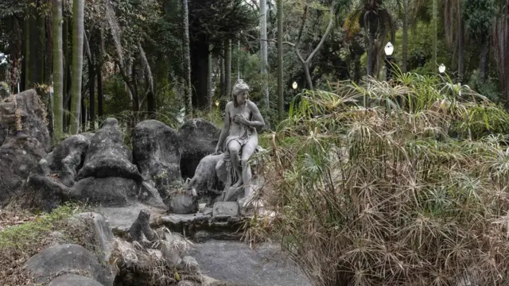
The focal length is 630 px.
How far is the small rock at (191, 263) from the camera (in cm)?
700.0
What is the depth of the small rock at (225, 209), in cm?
891.4
